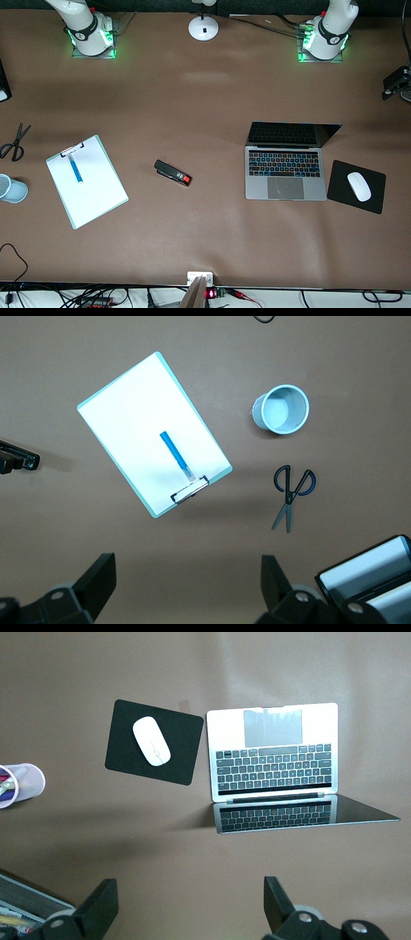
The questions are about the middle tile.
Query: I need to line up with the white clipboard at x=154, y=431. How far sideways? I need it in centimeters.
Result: 10.4 cm to the left, roughly.
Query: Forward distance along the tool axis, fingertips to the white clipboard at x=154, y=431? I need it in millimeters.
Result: 411 mm more.
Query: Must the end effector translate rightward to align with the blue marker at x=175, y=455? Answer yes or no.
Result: no
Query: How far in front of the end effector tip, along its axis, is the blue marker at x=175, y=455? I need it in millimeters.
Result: Still 398 mm.
